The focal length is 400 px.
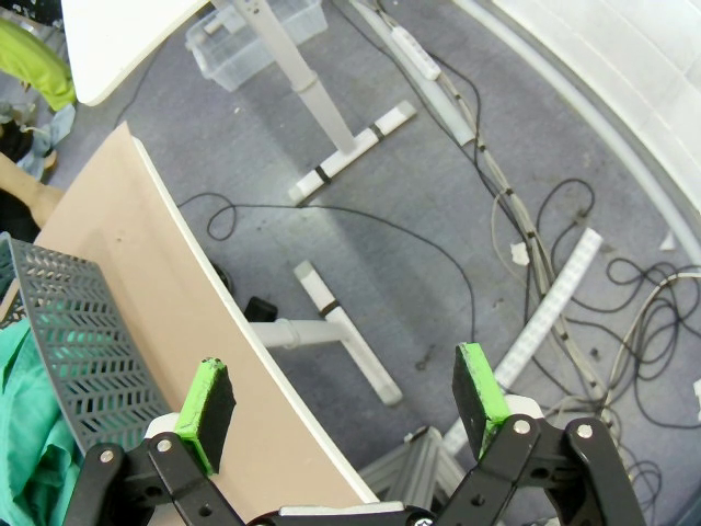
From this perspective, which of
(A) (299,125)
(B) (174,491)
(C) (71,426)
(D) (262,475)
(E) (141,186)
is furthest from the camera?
(A) (299,125)

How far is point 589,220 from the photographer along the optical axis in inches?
41.35

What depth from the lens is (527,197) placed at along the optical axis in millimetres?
1112

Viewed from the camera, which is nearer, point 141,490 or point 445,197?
point 141,490

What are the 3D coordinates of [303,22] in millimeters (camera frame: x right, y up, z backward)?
(-177, 948, -1301)

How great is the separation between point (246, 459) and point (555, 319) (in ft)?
3.217

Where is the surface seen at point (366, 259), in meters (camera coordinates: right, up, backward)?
(0.048, 0.040, -1.219)

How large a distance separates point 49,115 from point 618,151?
9.591ft

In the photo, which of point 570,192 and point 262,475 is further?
point 570,192

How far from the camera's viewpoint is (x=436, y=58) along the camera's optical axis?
1.241m

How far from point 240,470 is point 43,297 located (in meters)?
0.234

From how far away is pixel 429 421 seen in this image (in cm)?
110.7

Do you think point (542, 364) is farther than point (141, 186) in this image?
Yes

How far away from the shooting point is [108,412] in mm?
266

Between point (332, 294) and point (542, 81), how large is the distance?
1008 millimetres

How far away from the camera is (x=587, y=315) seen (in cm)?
101.9

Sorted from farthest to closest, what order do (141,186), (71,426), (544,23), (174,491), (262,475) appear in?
(544,23)
(141,186)
(262,475)
(71,426)
(174,491)

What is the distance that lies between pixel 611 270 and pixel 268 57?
1432 mm

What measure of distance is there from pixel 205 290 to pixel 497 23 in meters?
1.407

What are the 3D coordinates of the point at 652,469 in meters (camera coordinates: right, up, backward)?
(0.956, -0.625, -0.882)

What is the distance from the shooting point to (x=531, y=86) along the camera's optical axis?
1.140m

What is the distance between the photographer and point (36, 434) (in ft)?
0.728

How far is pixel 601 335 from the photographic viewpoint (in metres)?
0.997
